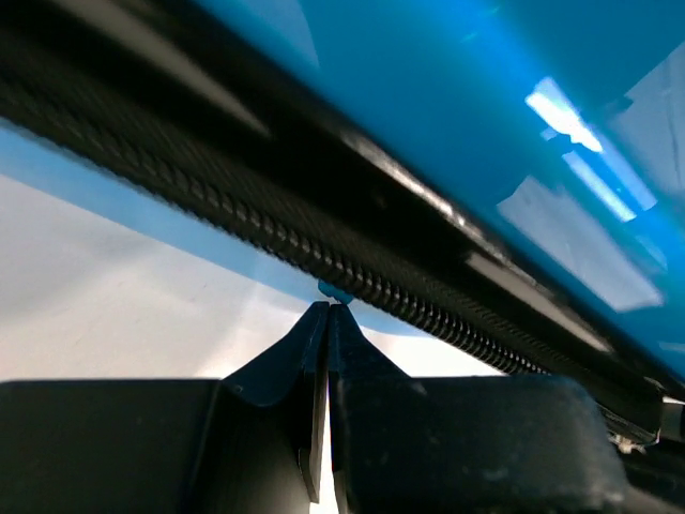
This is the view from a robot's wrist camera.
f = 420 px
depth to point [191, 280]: 16 cm
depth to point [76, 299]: 14 cm
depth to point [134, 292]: 15 cm
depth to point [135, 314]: 15 cm
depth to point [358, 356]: 9 cm
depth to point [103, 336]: 15 cm
